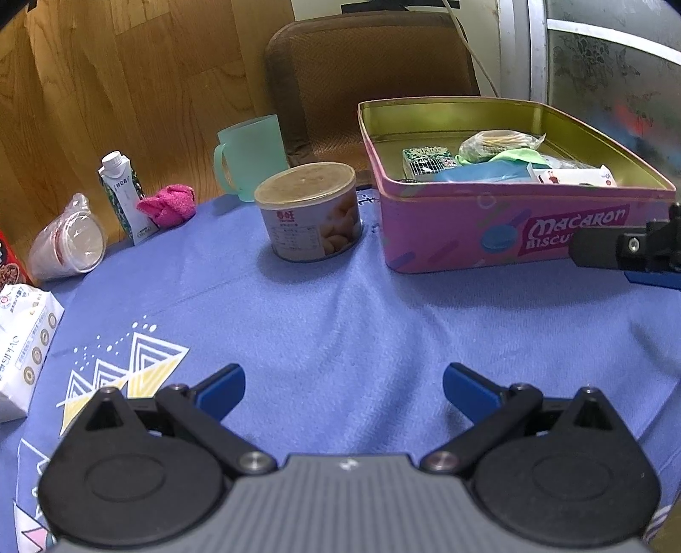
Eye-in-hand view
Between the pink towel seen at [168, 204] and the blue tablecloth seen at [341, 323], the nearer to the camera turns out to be the blue tablecloth.
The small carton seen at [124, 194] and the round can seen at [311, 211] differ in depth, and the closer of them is the round can.
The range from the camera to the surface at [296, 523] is 4.1 cm.
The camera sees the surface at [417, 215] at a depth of 18.9 cm.
